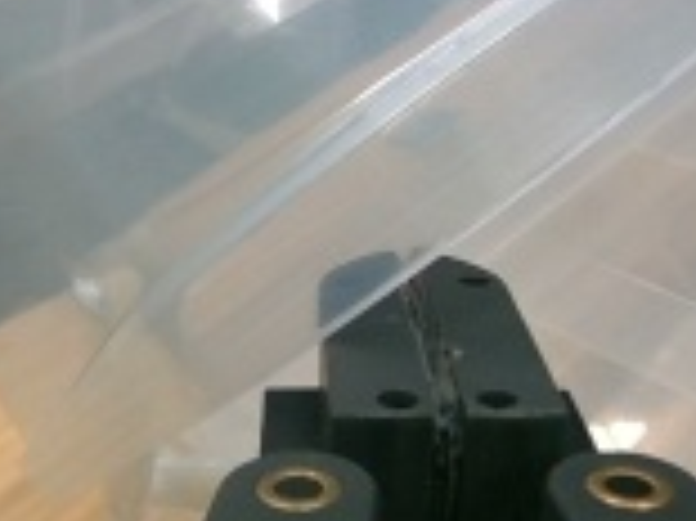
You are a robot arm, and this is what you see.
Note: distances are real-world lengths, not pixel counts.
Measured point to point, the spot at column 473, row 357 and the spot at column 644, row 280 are 32.9 cm apart.
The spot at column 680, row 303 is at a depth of 39.6 cm.
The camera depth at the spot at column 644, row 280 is 40.8 cm.
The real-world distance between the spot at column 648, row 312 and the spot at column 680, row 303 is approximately 1.4 cm.
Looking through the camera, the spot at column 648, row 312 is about 39.4 cm away.
